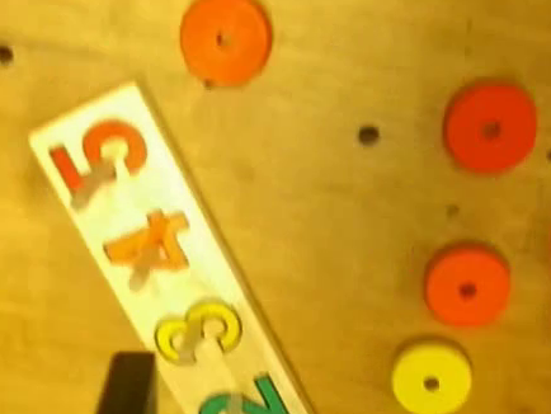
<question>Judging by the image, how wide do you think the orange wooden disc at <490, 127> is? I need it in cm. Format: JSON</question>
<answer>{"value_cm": 3.7}</answer>
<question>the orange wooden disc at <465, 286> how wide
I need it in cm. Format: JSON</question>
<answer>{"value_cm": 3.6}</answer>
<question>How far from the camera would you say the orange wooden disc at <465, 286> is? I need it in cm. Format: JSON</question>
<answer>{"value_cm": 40.8}</answer>
